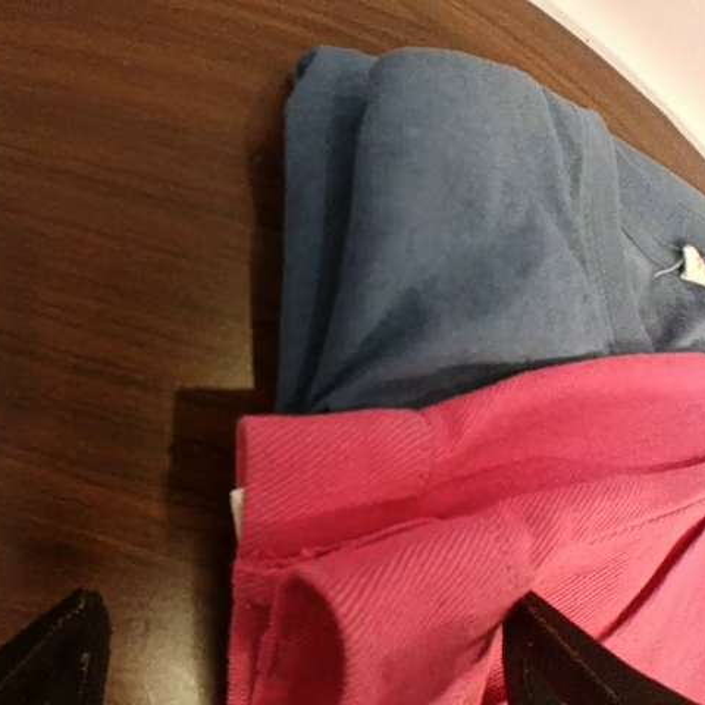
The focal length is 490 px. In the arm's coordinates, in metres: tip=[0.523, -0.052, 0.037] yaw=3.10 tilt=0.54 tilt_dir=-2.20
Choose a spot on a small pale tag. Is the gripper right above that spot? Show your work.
Small pale tag: at (696, 272)
Where the gripper would land: (305, 623)
Offset right in the picture: about 0.176 m
Offset up in the picture: about 0.095 m
Picture right, in the arm's axes = (cos(yaw), sin(yaw)) = (cos(3.10), sin(3.10)) = (-0.999, 0.042)
Picture up, in the arm's axes = (-sin(yaw), cos(yaw)) = (-0.042, -0.999)
Move = offset right * picture right + offset up * picture up = 0.176 * (-0.999, 0.042) + 0.095 * (-0.042, -0.999) = (-0.180, -0.088) m
Target = tip + move = (0.523, -0.052) + (-0.180, -0.088) = (0.343, -0.140) m
Distance to move = sqrt((-0.180)^2 + (-0.088)^2) = 0.200 m
Lined up (within 0.02 m)? 0.200 >= 0.02, so no
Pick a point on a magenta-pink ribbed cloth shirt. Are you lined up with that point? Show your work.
Magenta-pink ribbed cloth shirt: at (592, 485)
Where the gripper would land: (305, 623)
Offset right in the picture: about 0.065 m
Offset up in the picture: about 0.026 m
Picture right, in the arm's axes = (cos(yaw), sin(yaw)) = (cos(3.10), sin(3.10)) = (-0.999, 0.042)
Picture up, in the arm's axes = (-sin(yaw), cos(yaw)) = (-0.042, -0.999)
Move = offset right * picture right + offset up * picture up = 0.065 * (-0.999, 0.042) + 0.026 * (-0.042, -0.999) = (-0.066, -0.023) m
Target = tip + move = (0.523, -0.052) + (-0.066, -0.023) = (0.457, -0.075) m
Distance to move = sqrt((-0.066)^2 + (-0.023)^2) = 0.070 m
Lined up (within 0.02 m)? 0.070 >= 0.02, so no
